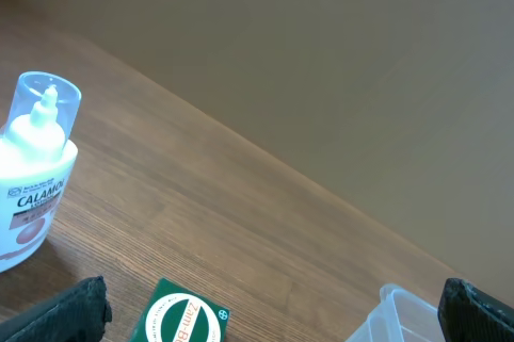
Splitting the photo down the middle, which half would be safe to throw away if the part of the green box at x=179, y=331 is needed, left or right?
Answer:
right
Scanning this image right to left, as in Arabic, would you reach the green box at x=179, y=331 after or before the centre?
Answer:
after
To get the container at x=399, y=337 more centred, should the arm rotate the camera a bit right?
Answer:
yes
